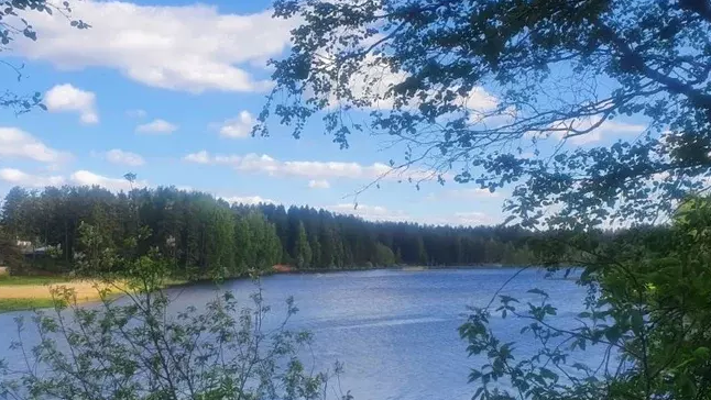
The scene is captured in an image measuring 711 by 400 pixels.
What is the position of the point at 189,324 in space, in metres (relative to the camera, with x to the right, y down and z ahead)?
(-0.96, 0.72, 4.24)

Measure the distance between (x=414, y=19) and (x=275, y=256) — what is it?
9.00 m

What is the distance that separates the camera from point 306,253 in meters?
21.0

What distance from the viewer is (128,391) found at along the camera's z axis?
156 inches

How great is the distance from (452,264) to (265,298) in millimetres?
20124

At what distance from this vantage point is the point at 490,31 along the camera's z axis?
4.45m

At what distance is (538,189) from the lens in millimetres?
5113

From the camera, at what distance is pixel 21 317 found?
183 inches

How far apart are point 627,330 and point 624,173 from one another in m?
3.12

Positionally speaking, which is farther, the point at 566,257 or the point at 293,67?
the point at 293,67

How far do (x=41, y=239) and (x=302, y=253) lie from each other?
1192cm

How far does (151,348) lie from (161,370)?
14 centimetres

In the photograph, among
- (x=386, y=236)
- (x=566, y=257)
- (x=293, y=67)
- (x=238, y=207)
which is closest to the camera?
(x=566, y=257)

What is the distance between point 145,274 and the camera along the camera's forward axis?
13.0 feet

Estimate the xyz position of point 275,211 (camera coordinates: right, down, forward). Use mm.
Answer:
(-2455, 357, 22605)

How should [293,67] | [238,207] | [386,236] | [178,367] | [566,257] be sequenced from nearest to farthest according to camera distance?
[566,257]
[178,367]
[293,67]
[238,207]
[386,236]

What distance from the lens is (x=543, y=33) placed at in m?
4.66

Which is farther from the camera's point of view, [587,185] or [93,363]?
[587,185]

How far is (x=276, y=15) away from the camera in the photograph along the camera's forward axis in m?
5.31

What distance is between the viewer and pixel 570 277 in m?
3.66

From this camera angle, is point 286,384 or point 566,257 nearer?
point 566,257

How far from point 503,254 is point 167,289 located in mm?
2139

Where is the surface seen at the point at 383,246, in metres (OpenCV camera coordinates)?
(1.04, 1.77, 27.94)
